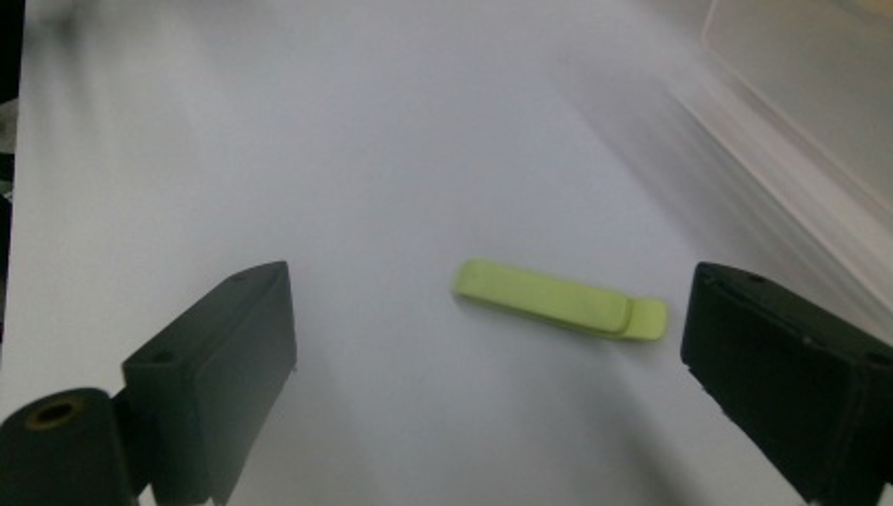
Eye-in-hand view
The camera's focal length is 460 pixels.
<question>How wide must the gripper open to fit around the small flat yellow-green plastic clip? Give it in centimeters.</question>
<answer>1.4 centimetres</answer>
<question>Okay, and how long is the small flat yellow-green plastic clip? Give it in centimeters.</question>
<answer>6.6 centimetres</answer>
